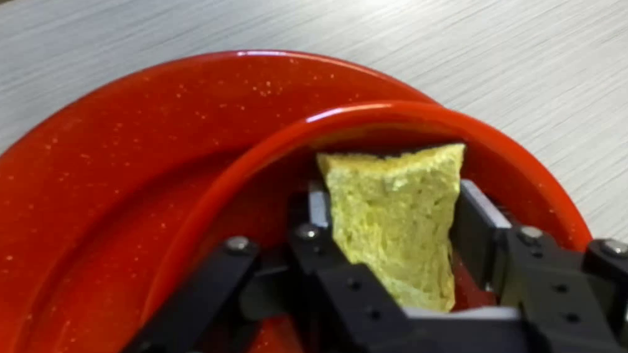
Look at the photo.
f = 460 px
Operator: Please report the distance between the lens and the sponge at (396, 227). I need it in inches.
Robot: It's about 6.0 in away.
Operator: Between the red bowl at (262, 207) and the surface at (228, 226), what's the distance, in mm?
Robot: The distance is about 14 mm.
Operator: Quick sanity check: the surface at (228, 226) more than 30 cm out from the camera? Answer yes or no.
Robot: No.
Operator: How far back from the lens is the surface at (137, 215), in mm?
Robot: Its depth is about 162 mm.
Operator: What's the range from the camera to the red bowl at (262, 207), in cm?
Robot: Estimated at 16.9 cm.
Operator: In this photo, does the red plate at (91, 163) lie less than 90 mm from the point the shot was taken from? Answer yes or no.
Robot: No.
